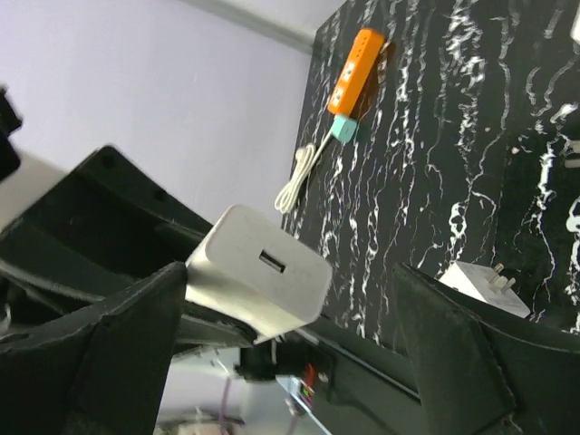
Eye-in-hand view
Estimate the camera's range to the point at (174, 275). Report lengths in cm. 13.0 cm.
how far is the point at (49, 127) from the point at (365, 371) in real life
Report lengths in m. 0.797 m.
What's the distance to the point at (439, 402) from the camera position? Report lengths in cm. 10.1 cm.
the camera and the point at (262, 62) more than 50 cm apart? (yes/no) Yes.
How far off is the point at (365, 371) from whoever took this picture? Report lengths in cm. 51.8 cm.
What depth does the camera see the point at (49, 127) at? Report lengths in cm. 75.6 cm.
